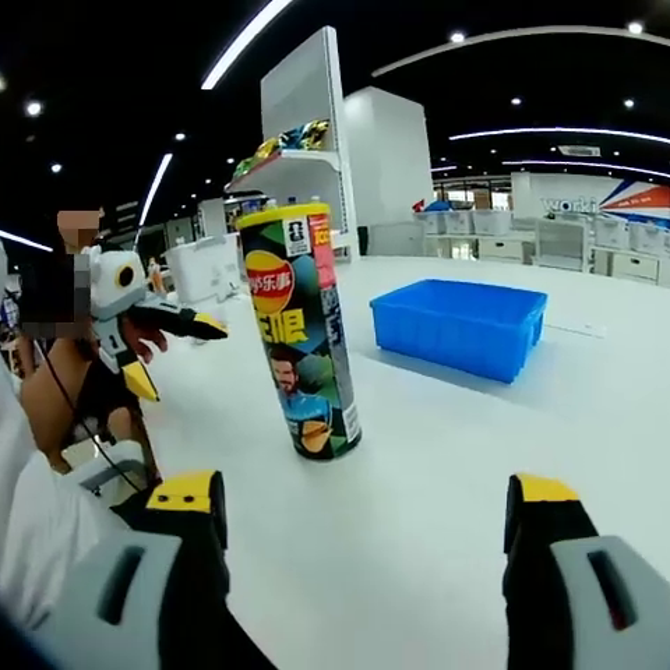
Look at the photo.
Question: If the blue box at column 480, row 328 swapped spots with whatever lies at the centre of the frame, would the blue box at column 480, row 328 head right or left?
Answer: Left.

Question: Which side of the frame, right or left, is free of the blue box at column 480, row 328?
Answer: Left.

